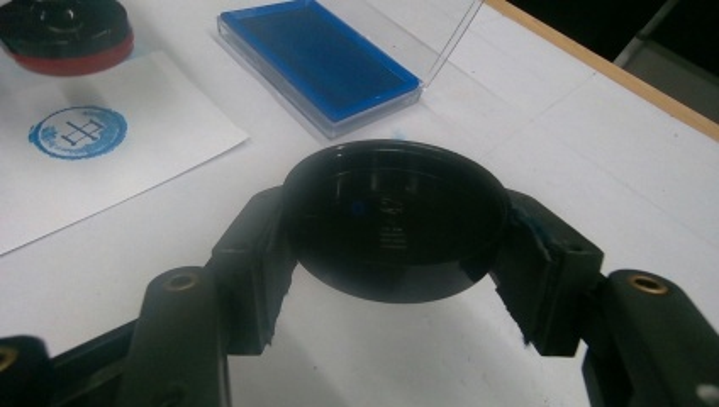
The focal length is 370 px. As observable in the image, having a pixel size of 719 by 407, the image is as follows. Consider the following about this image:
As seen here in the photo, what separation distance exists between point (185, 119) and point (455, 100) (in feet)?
0.639

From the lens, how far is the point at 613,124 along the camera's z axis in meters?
0.317

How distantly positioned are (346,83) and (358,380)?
18.3 centimetres

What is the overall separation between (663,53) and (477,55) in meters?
1.440

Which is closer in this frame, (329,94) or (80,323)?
(80,323)

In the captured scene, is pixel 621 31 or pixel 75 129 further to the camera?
pixel 621 31

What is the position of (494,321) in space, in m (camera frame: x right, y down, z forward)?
(0.066, 0.057, 0.178)

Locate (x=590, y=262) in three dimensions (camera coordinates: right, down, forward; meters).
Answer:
(0.041, 0.010, 0.064)

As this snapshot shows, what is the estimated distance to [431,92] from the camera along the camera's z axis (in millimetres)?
290

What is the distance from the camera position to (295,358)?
150 mm

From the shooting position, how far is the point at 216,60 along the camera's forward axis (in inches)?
10.23

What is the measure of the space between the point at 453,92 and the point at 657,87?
1.548m

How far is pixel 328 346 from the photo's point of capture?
15.6 centimetres

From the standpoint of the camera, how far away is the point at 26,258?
0.500ft

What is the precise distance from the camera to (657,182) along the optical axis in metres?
0.279

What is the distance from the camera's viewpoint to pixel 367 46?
0.922 ft

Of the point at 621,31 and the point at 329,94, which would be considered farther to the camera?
the point at 621,31

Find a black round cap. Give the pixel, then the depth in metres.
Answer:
[394, 217], 0.091 metres
